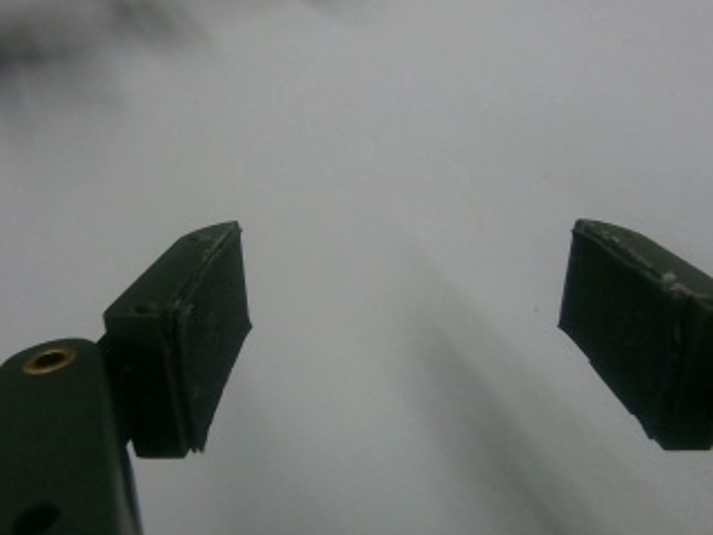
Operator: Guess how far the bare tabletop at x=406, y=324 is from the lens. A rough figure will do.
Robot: 0.17 m.
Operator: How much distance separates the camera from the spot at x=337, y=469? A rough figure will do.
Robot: 0.15 m.
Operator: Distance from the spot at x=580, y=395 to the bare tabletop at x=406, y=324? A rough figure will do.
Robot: 0.06 m.
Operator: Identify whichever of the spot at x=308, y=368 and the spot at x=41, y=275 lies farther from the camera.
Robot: The spot at x=41, y=275.
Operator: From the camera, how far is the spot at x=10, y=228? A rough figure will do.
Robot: 0.25 m.
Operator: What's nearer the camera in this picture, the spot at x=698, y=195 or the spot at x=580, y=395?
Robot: The spot at x=580, y=395.
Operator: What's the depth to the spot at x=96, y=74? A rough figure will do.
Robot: 0.32 m.
